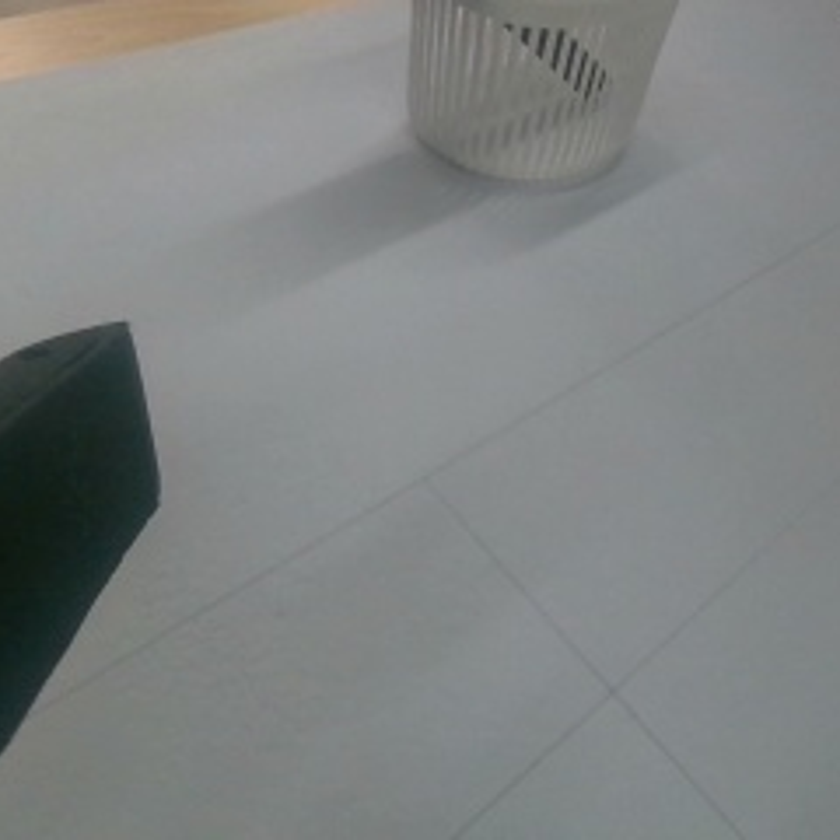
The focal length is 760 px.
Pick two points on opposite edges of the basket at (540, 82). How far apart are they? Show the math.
Actual size ≈ 11.4 cm
Edges: (407, 92), (645, 92)
Size in pixels = 645 − 407 = 238 px
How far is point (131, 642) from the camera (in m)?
0.21
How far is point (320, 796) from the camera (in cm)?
19.8
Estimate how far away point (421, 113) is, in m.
0.37
